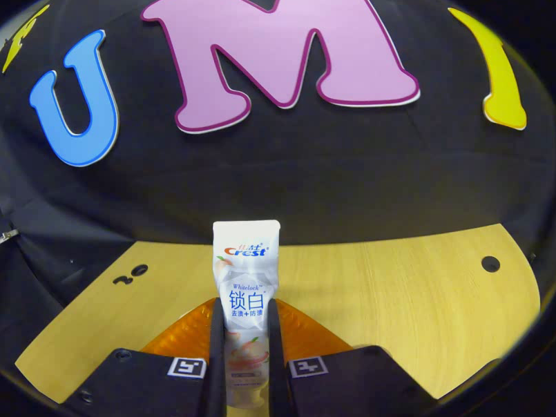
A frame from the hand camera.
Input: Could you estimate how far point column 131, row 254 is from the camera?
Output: Approximately 0.546 meters
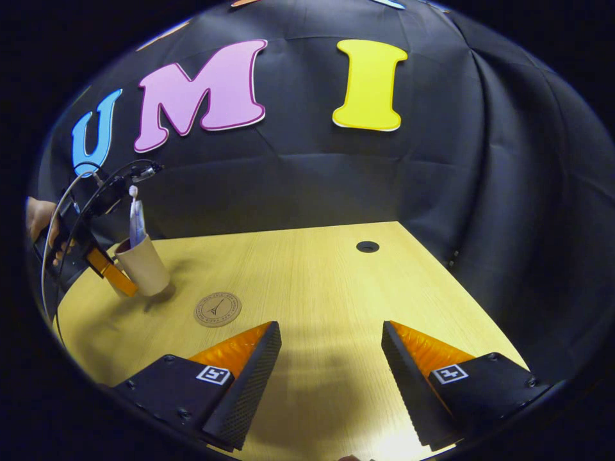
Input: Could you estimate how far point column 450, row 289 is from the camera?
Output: Approximately 0.290 meters
